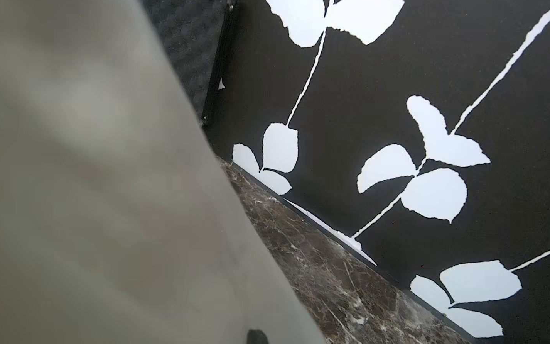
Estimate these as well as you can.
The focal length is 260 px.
Does the surface at (273, 184) or the surface at (492, 82) sit farther from the camera?
the surface at (273, 184)
Tell me which of the surface at (389, 100) and the surface at (361, 249) is more distant from the lens.
the surface at (361, 249)
Depth to the surface at (512, 151), please.
36.0cm
What's the depth to the surface at (398, 92)?
38.1cm
